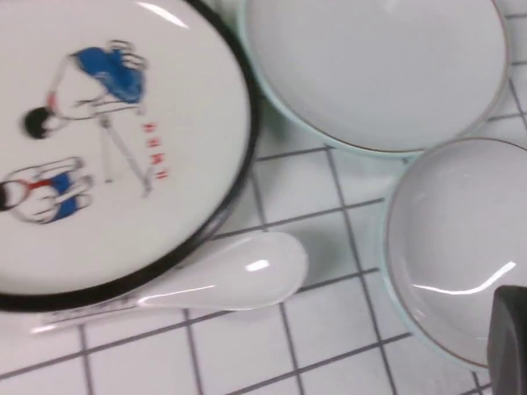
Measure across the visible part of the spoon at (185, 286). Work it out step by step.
Real size ≈ 12.7 cm
Endpoints: (40, 321), (307, 258)
Apparent size = √((307 − 40)² + (321 − 258)²) = 274 px
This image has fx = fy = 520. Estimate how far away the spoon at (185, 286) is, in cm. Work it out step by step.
Distance = focal length × real size / apparent size = 520 × 12.7 / 274 = 24.1 cm
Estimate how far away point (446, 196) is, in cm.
32.8
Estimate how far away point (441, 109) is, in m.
0.33
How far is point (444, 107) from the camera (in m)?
0.34
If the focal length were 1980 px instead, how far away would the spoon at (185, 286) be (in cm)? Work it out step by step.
Distance = focal length × real size / apparent size = 1980 × 12.7 / 274 = 91.8 cm
